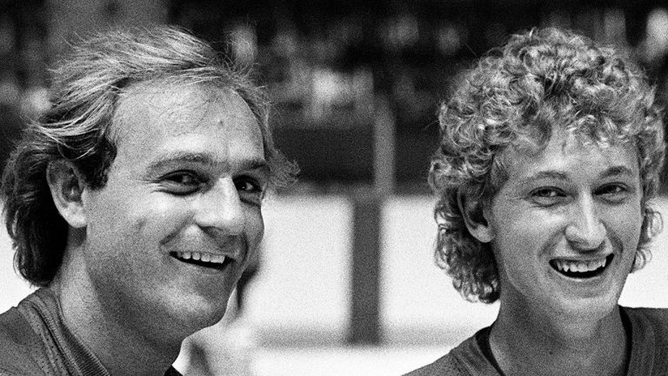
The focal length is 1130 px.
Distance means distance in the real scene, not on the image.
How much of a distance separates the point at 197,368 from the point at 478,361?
2377 millimetres

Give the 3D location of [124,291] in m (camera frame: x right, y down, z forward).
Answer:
(-0.38, 0.19, 2.03)

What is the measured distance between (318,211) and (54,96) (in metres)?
4.41

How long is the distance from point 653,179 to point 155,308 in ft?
3.27

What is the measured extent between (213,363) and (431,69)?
3.10m

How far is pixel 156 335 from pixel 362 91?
4925mm

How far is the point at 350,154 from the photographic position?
21.9 feet

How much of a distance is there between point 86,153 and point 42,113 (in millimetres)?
192

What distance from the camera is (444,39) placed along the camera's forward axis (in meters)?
7.04

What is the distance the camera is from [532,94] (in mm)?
2145

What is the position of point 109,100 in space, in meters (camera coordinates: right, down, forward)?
(-0.41, -0.16, 2.07)

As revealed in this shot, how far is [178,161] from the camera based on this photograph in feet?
6.56

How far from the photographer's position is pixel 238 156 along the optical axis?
2055 mm

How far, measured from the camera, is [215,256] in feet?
6.68

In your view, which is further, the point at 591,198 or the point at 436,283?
the point at 436,283

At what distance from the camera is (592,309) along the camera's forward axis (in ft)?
6.81

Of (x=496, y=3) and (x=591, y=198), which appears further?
(x=496, y=3)

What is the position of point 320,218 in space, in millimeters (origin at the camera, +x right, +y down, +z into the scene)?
(-78, 179, 6543)

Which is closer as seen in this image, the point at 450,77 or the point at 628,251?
the point at 628,251

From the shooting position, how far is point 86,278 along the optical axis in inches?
81.7

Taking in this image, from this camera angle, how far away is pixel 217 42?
2.44 m
